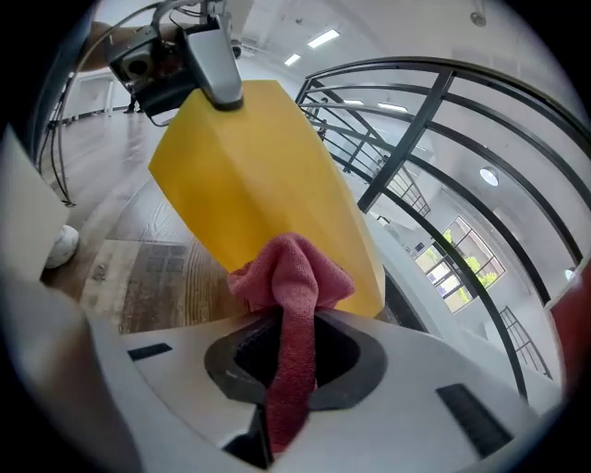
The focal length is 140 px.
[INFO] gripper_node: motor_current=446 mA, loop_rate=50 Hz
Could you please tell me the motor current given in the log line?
446 mA
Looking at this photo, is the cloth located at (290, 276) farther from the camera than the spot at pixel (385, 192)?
no
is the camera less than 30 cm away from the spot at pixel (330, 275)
yes
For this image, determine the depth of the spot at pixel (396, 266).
I'd say 38.9 cm.
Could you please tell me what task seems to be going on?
Possibly wiping a yellow object with a cloth
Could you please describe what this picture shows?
A wide-angle view from a gripper holding a reddish-pink cloth in front of a yellow object, with a wooden floor and dark metal railings in a bright indoor space.
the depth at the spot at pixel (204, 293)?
About 20.2 cm from the camera.
